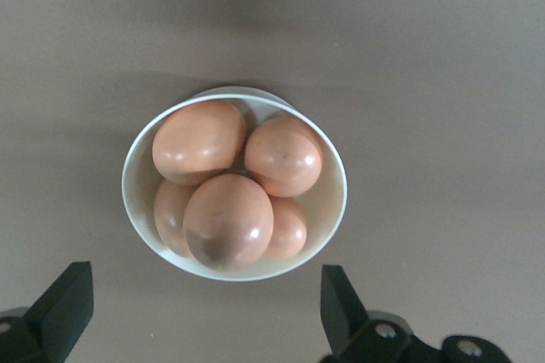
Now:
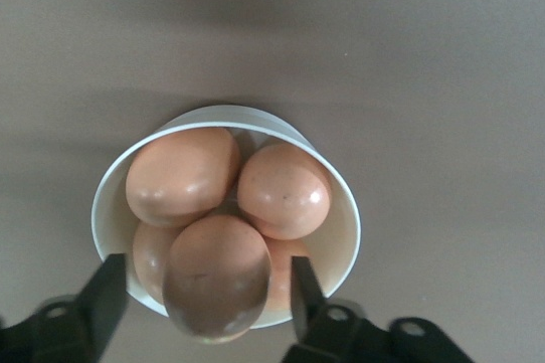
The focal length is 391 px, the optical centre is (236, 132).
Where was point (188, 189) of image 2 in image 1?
[205, 151]
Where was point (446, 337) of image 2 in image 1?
on the gripper
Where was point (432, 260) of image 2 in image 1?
[411, 229]
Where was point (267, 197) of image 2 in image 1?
[270, 157]
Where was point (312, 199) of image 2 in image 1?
[306, 160]
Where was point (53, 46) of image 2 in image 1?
[90, 35]
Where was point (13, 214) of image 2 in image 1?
[44, 185]
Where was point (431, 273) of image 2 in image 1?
[411, 240]
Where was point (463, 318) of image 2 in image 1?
[439, 283]
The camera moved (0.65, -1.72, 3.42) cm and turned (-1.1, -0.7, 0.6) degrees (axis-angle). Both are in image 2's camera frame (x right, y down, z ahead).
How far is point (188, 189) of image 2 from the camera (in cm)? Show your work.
In image 1: (205, 151)
Lens distortion: small
Corrected for the turn = (205, 151) rotated by (1.1, 0.7, -0.6) degrees = (210, 144)
Parallax in y = 144 - 189 = -45 px
Pixels from centre = 144 - 132 = 12 px
Depth = (focal length * move down - pixels from centre * move ahead) / parallax = (391 * (-1.72) - 12 * 3.42) / (-45) = (-672.52 - 41.04) / (-45) = -713.56 / (-45) = 15.9 cm
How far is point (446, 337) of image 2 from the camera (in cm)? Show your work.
In image 1: it moves with the camera, so can't triangulate
Estimated depth: about 10.1 cm
